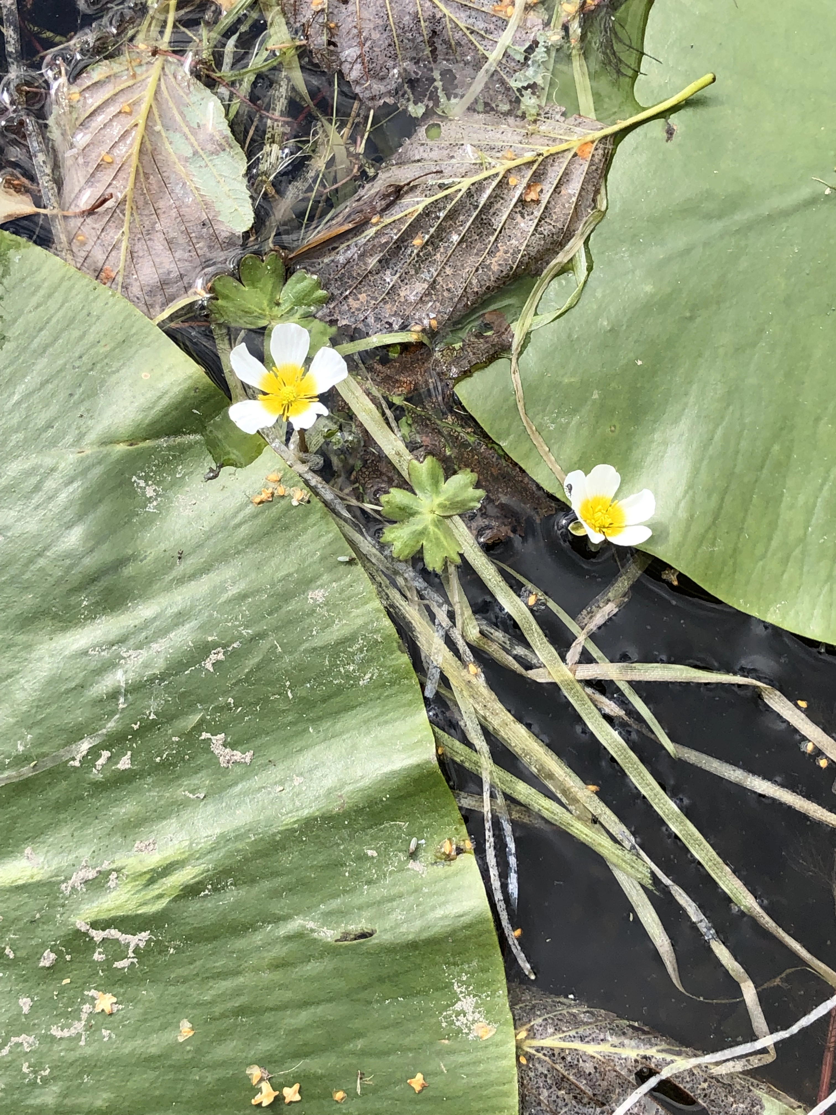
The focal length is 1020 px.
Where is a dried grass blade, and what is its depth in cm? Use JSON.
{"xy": [488, 820], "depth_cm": 18.5}
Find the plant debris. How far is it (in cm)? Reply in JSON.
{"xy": [460, 219], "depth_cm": 18.2}
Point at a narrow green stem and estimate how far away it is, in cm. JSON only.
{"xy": [548, 810], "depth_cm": 18.7}
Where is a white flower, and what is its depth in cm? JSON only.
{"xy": [285, 381], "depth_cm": 17.8}
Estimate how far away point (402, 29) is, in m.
0.19
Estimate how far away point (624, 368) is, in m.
0.17
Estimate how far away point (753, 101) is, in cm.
16.3
